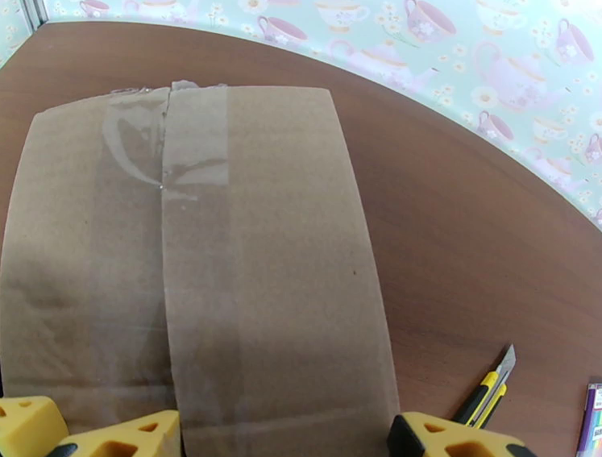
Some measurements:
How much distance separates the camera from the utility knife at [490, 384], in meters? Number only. 0.254
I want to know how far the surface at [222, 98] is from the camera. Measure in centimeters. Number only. 12.0
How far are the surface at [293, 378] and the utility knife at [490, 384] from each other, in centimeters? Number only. 26.5
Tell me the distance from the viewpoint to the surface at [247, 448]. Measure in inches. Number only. 3.1
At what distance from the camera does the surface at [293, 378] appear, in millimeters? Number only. 89
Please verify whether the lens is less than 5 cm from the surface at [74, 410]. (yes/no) no
